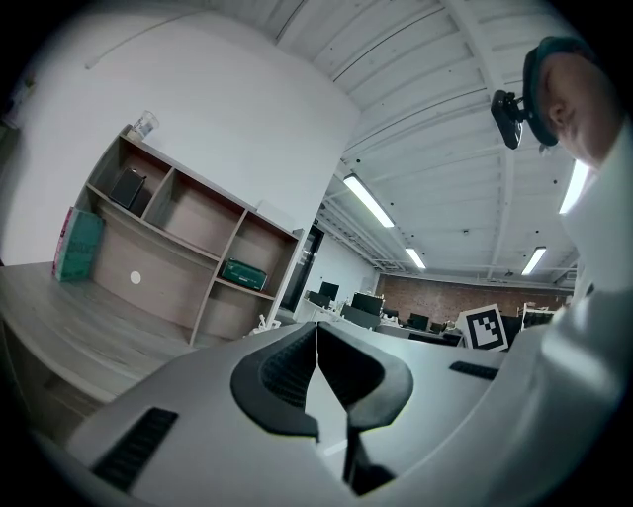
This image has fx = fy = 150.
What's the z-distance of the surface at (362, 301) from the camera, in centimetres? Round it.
252 cm
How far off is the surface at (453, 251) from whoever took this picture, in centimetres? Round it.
276 cm
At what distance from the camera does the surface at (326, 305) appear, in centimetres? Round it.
306 cm
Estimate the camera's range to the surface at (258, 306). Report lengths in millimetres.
661 mm
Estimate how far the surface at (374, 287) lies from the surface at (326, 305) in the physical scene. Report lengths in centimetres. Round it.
292 cm
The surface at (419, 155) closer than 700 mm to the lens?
no
